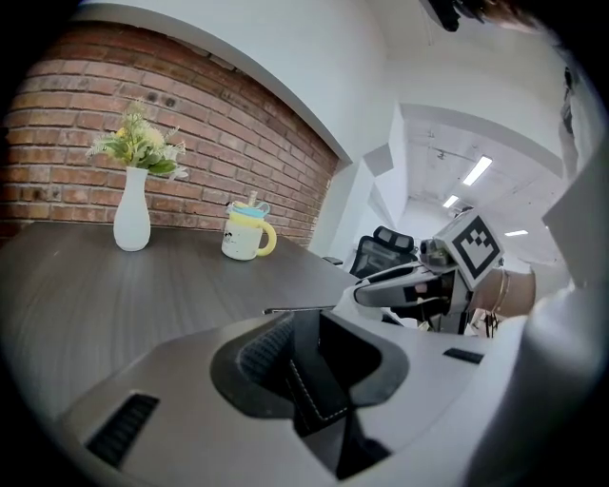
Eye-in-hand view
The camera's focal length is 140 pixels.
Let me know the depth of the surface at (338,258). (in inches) Close to 49.9 in.
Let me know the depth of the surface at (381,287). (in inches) Close to 6.3 in.
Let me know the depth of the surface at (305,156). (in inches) Close to 31.3 in.
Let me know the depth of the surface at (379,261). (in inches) Close to 44.2 in.
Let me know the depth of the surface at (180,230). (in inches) Close to 17.2 in.
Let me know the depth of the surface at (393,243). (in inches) Close to 45.1 in.
